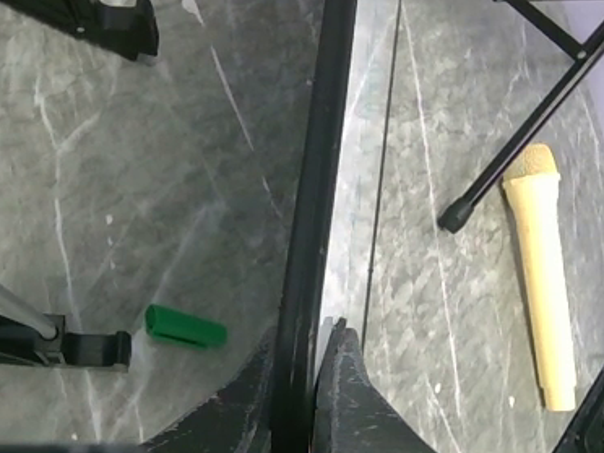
Any idea how far point [547, 65] is from point [195, 260] in cm? Digits only.
55.0
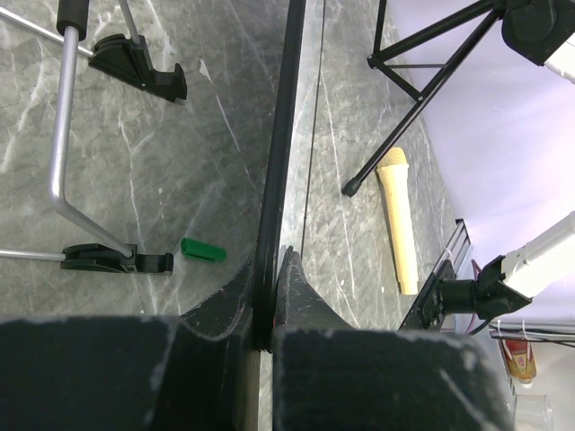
Any idea how far point [15, 189] is from point [335, 129] in cm? Digits only.
39.1
